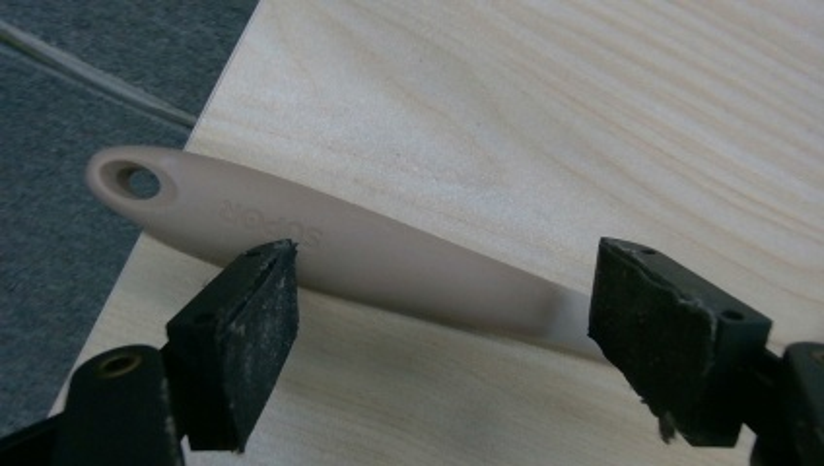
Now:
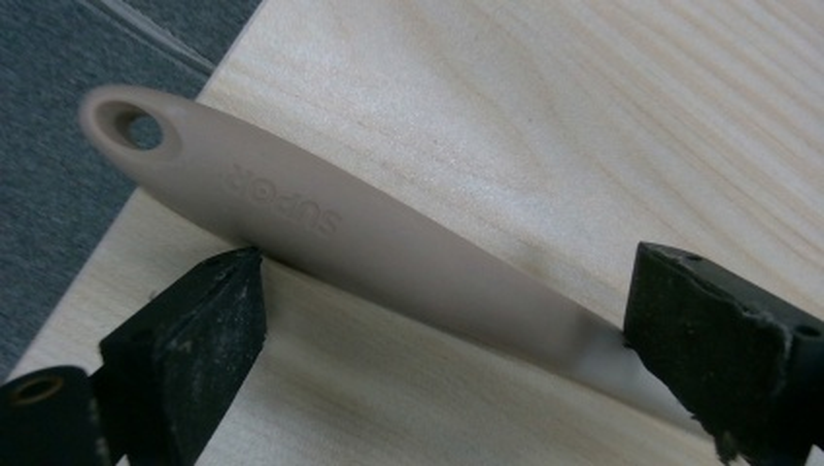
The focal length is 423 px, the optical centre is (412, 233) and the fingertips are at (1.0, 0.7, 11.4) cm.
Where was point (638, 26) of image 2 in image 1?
[560, 30]
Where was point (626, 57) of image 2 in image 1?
[554, 57]
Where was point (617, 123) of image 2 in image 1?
[555, 115]
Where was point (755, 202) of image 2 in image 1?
[689, 167]
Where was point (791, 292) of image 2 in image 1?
[735, 241]
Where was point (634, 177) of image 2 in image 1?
[579, 160]
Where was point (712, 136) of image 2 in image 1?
[641, 115]
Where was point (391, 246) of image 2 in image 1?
[372, 249]
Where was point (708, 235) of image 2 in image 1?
[653, 202]
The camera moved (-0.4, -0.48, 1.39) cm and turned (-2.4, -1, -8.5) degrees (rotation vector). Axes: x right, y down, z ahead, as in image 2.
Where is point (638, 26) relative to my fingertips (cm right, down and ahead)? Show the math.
Same point in image 1: (560, 30)
Lens distortion: small
With the camera's turn undone = (560, 30) rotated by (2.4, 1, 8.5) degrees = (602, 32)
Parallax in x = 602 - 638 = -36 px
Pixels from centre = 602 - 412 = 190 px
Depth = (focal length * move right - pixels from centre * move ahead) / parallax = (423 * (-0.4) - 190 * 1.39) / (-36) = (-169.2 - 264.1) / (-36) = -433.3 / (-36) = 12.0 cm
Right of the camera ≈ 6.5 cm
Down from the camera ≈ -6.0 cm
Offset = (right, down, depth) - fingertips = (6.5, -6.0, 12.0) - (1.0, 0.7, 11.4) = (5.5, -6.7, 0.6) cm
Is that point where the fingertips would close? no
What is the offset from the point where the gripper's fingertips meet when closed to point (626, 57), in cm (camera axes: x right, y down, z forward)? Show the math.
Same point in image 1: (554, 57)
Lens distortion: small
With the camera's turn undone = (554, 57) rotated by (2.4, 1, 8.5) degrees = (591, 59)
Parallax in x = 591 - 626 = -35 px
Pixels from centre = 591 - 412 = 179 px
Depth = (focal length * move right - pixels from centre * move ahead) / parallax = (423 * (-0.4) - 179 * 1.39) / (-35) = (-169.2 - 248.81) / (-35) = -418.01 / (-35) = 11.9 cm
Right of the camera = (x - centre x) * depth / focal length = (626 - 412) * 11.9 / 423 = 6.0 cm
Down from the camera = (y - centre y) * depth / focal length = (57 - 233) * 11.9 / 423 = -5.0 cm
Offset = (right, down, depth) - fingertips = (6.0, -5.0, 11.9) - (1.0, 0.7, 11.4) = (5.0, -5.7, 0.5) cm
Is that point where the fingertips would close? no
